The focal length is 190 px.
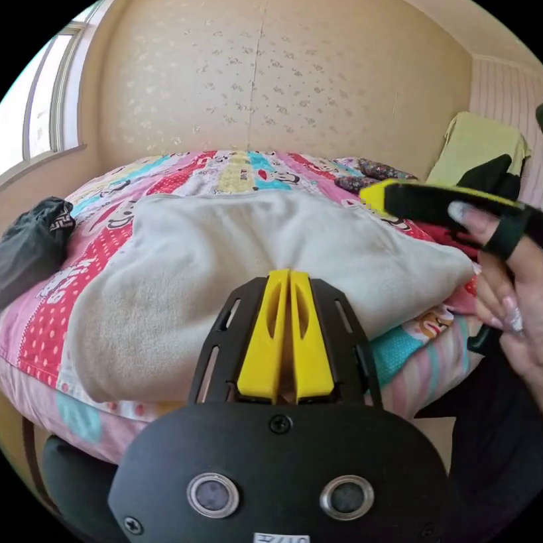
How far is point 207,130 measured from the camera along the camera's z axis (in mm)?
1184

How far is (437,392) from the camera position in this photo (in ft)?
0.431

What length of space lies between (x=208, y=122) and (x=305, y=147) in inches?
31.56

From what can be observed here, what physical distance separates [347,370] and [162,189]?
2.090ft

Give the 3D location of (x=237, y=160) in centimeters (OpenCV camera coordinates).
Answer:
(-19.1, -59.2, 90.6)

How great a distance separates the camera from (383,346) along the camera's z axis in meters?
0.133

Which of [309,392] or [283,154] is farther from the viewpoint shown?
[283,154]

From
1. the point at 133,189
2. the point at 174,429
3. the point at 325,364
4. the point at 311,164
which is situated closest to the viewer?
the point at 174,429

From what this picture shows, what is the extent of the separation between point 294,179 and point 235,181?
0.754ft

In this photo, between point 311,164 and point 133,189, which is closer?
point 133,189

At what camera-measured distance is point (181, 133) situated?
1161 millimetres

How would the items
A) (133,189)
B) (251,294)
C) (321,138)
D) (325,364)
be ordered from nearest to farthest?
(325,364) → (251,294) → (133,189) → (321,138)

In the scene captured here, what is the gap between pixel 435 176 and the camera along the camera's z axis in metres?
1.421

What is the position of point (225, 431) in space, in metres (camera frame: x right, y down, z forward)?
(-0.015, 0.046, 0.042)

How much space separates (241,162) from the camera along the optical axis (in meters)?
0.899

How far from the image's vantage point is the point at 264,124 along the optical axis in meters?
1.214

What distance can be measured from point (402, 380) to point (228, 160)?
1.095 metres

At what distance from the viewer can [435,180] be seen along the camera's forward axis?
4.665 ft

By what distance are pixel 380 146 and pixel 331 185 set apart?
1347 millimetres

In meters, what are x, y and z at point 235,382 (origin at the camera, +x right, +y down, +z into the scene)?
(-0.014, 0.042, 0.063)

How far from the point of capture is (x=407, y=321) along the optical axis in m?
0.148

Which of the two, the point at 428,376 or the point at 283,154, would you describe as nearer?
the point at 428,376

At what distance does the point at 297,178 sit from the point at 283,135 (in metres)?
0.964
